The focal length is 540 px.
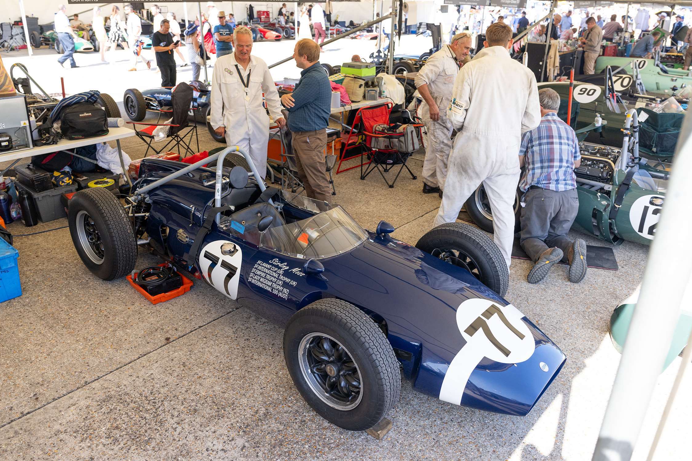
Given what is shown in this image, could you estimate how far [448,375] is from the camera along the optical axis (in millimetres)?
2646

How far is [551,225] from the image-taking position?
15.7 feet

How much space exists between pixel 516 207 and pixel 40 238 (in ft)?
14.6

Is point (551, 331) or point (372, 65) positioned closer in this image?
point (551, 331)

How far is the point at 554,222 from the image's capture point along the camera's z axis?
4.74 metres

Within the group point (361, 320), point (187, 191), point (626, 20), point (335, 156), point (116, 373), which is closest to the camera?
point (361, 320)

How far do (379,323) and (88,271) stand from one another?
2.75 meters

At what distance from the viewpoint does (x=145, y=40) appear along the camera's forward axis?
22718mm

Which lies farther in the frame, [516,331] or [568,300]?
[568,300]

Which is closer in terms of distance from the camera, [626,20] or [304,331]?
[304,331]

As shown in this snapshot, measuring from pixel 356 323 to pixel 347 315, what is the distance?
67 mm

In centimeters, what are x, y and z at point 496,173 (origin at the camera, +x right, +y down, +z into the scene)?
(118, -45, 416)

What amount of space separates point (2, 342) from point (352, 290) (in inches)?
91.7

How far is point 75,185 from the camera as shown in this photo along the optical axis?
552 centimetres

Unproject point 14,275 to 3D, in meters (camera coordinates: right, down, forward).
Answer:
(-2.37, 0.32, 3.95)

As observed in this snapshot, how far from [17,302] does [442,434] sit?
3.15 metres

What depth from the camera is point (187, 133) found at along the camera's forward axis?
8.49m

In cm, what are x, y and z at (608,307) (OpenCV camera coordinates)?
(197, 58, 398)

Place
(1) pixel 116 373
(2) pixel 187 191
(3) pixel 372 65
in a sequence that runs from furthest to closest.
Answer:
(3) pixel 372 65 > (2) pixel 187 191 > (1) pixel 116 373

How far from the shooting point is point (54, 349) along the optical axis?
3467mm

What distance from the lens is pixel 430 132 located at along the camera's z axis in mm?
5948

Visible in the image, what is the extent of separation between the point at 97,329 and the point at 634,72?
7933 millimetres

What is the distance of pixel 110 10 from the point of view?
87.9 feet
